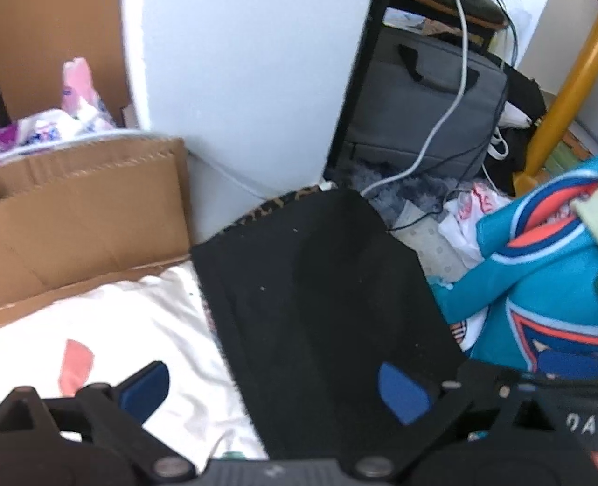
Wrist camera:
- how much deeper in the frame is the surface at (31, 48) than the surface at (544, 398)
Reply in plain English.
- The surface at (31, 48) is 316 millimetres farther back.
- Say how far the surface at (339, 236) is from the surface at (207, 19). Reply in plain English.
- Around 297 millimetres, point to point.
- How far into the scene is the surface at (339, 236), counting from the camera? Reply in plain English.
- It's roughly 440 millimetres from the lens.
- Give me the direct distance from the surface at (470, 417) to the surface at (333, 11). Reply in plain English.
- Estimated: 355 millimetres.
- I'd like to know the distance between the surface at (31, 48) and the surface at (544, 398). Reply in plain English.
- About 719 millimetres apart.
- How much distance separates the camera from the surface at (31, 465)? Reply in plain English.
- That's 40 millimetres.
